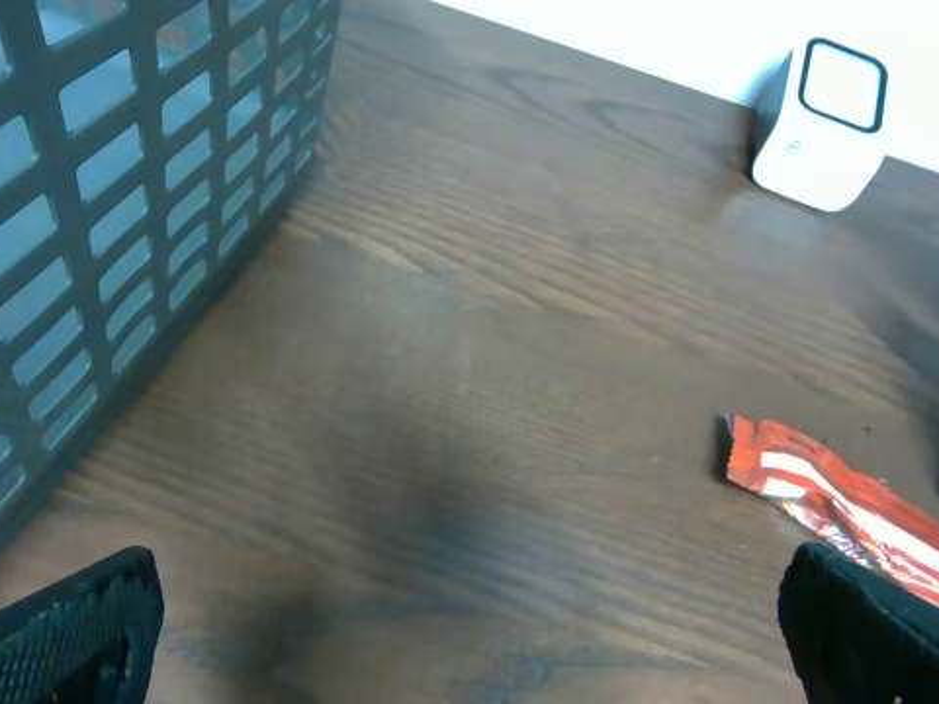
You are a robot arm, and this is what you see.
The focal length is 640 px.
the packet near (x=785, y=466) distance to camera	0.324 m
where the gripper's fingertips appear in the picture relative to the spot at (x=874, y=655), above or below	above
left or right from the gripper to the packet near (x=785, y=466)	right
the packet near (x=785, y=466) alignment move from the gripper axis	right: 0.159 m; down: 0.123 m
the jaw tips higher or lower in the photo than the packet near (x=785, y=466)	lower
